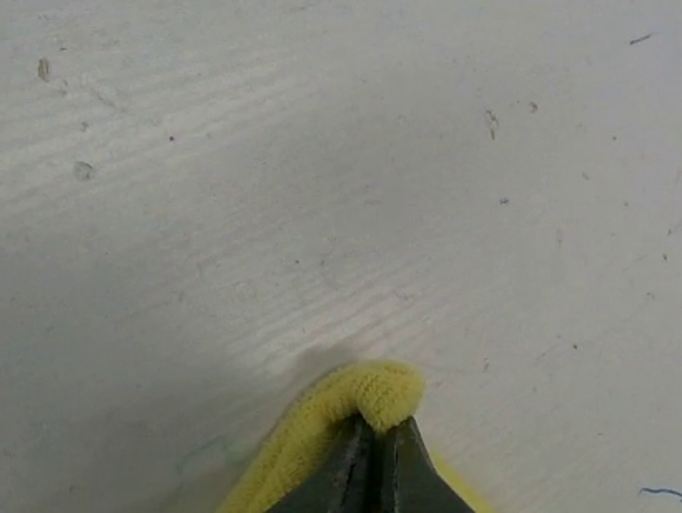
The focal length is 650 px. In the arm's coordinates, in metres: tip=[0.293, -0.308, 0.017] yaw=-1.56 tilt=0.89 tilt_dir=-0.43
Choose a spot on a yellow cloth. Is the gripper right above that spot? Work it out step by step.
Yellow cloth: at (378, 388)
Spot straight below the gripper: (366, 417)
Error right in the image ≈ -0.001 m
Error up in the image ≈ 0.008 m
Image right, in the arm's axes = (cos(yaw), sin(yaw)) = (cos(-1.56), sin(-1.56)) = (0.011, -1.000)
Image up, in the arm's axes = (-sin(yaw), cos(yaw)) = (1.000, 0.011)
Move = error right * image right + error up * image up = -0.001 * (0.011, -1.000) + 0.008 * (1.000, 0.011) = (0.008, 0.001) m
Goal = tip + move = (0.293, -0.308) + (0.008, 0.001) = (0.301, -0.307) m
Distance to move = sqrt(0.008^2 + 0.001^2) = 0.008 m
Lined up (within 0.02 m)? 0.008 < 0.02, so yes
